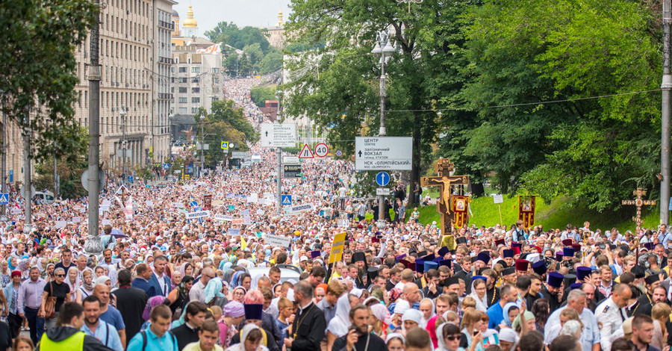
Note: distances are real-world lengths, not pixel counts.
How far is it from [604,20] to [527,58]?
6138mm

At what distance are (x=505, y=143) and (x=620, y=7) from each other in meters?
8.11

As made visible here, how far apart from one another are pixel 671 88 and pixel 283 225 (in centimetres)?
1406

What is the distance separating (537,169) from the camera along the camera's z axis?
105ft

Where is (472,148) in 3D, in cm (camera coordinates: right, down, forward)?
(543, -109, 3681)

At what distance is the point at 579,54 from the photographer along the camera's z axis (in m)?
29.7

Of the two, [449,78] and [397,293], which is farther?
[449,78]

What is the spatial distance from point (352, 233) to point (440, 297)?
16.6m

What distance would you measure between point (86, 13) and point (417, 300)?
5.67 metres

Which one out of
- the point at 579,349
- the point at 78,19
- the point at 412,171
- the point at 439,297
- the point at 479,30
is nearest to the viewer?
the point at 579,349

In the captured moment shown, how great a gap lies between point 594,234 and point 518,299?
16411 mm

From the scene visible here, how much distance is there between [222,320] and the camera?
966 centimetres

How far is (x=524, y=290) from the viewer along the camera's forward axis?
35.8 feet

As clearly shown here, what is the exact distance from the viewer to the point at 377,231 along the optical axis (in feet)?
92.6

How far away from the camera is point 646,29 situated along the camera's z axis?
29266 millimetres

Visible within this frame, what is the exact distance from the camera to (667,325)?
9.80 m

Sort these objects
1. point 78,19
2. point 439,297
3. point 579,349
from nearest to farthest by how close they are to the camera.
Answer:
point 579,349 < point 439,297 < point 78,19

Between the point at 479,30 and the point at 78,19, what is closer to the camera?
the point at 78,19

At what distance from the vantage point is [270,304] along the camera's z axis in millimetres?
10633

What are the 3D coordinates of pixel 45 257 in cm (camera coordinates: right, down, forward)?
(-535, 150, 1698)

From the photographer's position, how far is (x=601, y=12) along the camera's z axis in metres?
29.7

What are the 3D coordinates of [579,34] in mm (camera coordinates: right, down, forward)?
(7683, -4449, 29188)

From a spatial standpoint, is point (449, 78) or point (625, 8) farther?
point (449, 78)
